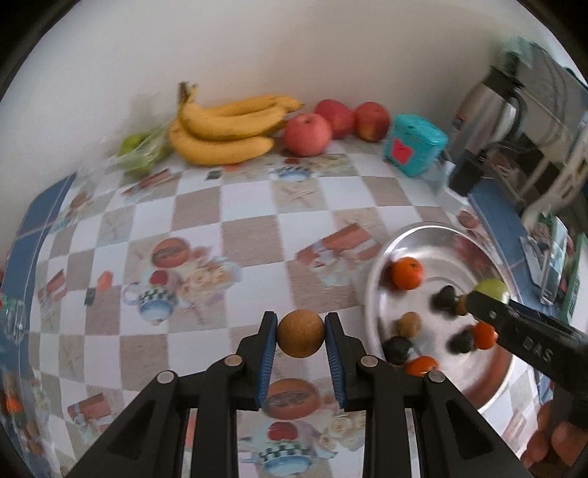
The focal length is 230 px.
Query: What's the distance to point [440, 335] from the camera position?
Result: 21.0 centimeters
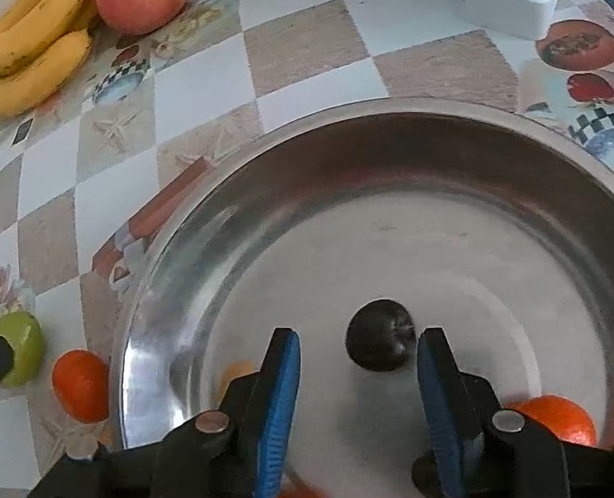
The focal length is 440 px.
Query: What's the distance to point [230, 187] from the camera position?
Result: 18.0 centimeters
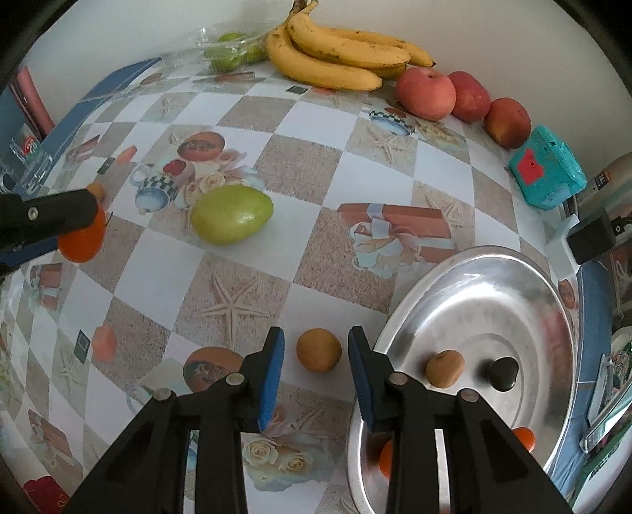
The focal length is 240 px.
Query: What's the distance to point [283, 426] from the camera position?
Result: 12.8 centimeters
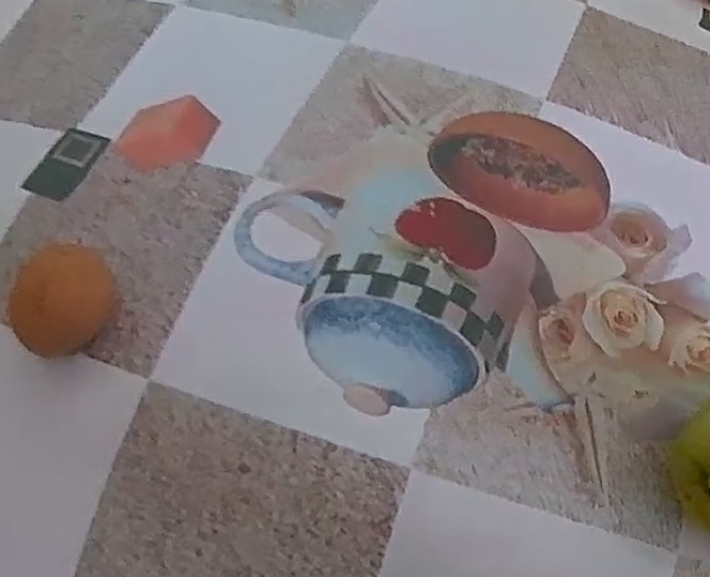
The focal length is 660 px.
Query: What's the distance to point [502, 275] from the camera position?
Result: 16.7 centimeters
